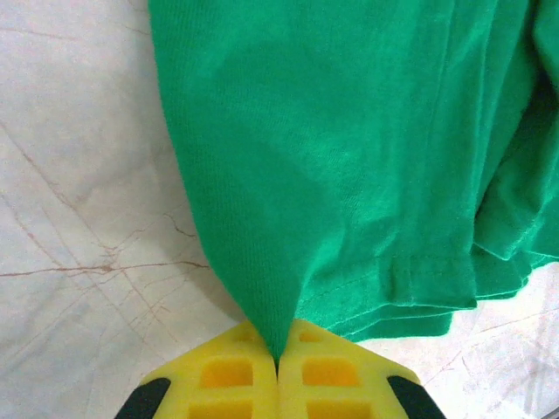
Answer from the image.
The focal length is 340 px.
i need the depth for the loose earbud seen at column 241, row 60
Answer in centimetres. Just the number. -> No loose earbud visible
At which pixel can you see the cloth, and how far away, in centimetres? -> column 349, row 157, 10.5 cm
